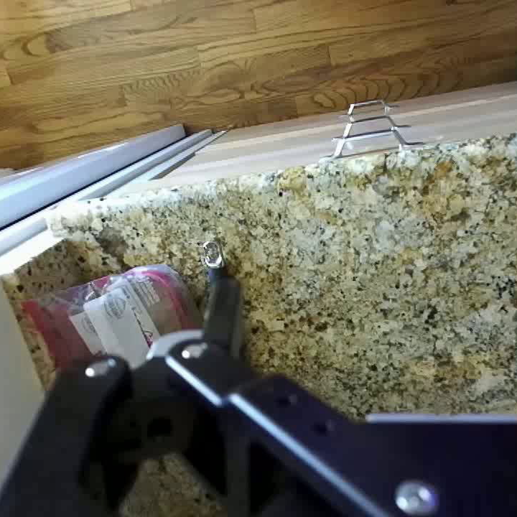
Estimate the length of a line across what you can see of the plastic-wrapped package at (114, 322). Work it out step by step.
Physical size ≈ 17.1 cm
Edge pixels: (46, 344), (191, 298)
Size in the image = √((191 - 46)² + (344 - 298)²) = 152 px
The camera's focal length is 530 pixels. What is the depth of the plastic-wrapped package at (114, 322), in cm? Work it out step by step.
Distance from the camera = focal length × physical size / size in the image = 530 × 17.1 / 152 = 59.6 cm
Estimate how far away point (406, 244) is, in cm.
59.2
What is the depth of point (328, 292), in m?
0.625
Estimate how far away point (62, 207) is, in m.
0.641
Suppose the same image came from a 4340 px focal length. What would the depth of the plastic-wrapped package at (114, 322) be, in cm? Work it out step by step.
Distance from the camera = focal length × physical size / size in the image = 4340 × 17.1 / 152 = 488.2 cm
